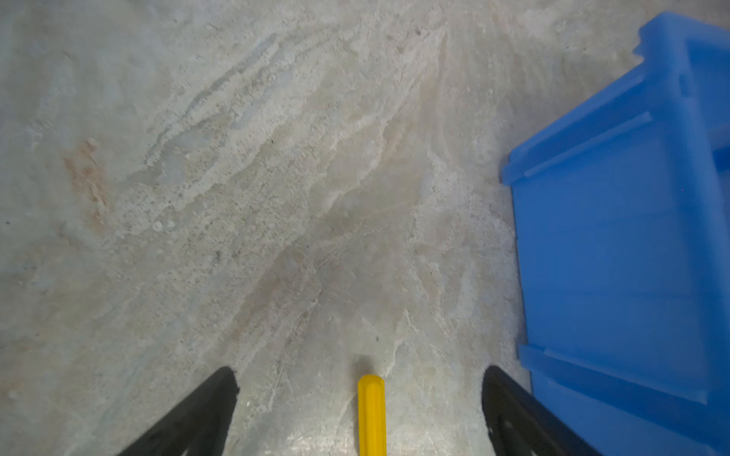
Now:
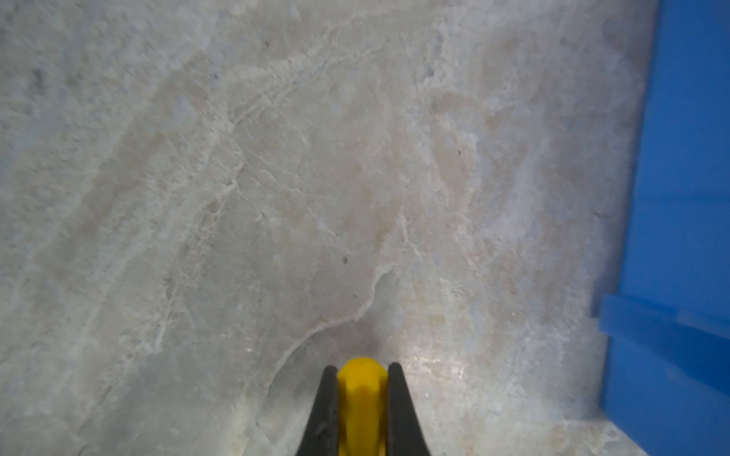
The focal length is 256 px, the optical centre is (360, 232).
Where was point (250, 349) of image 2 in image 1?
[325, 402]
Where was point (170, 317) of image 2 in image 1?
[278, 386]
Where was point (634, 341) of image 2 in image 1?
[535, 369]
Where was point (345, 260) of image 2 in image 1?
[377, 339]
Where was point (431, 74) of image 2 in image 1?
[412, 236]
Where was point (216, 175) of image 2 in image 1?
[307, 297]
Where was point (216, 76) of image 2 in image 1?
[308, 246]
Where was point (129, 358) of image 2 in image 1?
[252, 417]
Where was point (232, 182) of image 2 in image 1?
[315, 300]
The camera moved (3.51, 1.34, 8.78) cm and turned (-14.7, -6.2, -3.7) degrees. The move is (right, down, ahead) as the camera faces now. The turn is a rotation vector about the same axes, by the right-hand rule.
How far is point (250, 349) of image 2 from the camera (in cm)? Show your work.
Same point in image 1: (325, 402)
Lens distortion: small, but non-square pixels can throw off triangulation
Depth: about 10.2 cm
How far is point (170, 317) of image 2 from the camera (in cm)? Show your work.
Same point in image 1: (278, 386)
Lens distortion: small, but non-square pixels can throw off triangulation
Depth: about 9.8 cm
